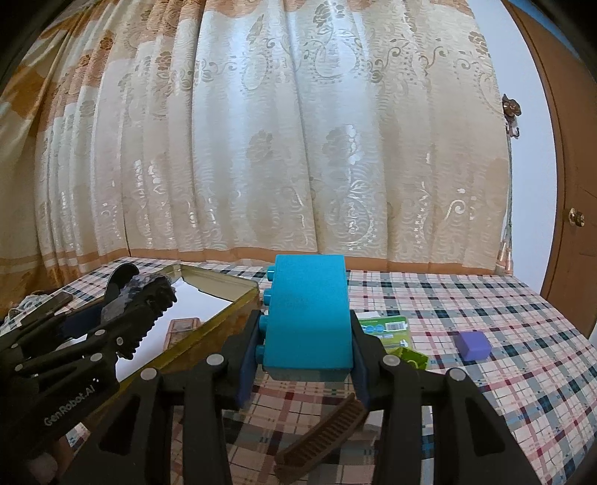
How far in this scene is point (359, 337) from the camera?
0.302 feet

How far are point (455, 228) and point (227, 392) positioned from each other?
1.658 feet

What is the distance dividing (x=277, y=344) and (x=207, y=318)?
0.251 metres

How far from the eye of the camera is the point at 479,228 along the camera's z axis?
39.4 cm

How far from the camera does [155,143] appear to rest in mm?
459

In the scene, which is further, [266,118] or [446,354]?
[266,118]

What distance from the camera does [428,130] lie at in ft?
1.159

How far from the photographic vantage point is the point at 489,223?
15.13 inches

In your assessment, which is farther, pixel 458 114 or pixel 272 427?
pixel 458 114

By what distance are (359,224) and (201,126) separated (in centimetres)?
41.6

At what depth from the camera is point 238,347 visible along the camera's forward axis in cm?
8.6

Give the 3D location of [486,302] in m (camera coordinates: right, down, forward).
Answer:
(0.346, 0.085, 0.318)

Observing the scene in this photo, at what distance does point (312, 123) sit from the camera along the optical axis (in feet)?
1.335

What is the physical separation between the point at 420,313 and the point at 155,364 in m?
0.353

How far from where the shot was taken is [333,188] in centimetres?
44.3

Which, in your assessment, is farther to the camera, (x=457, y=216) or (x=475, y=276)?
(x=475, y=276)

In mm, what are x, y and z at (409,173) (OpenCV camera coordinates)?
(217, -167, 401)
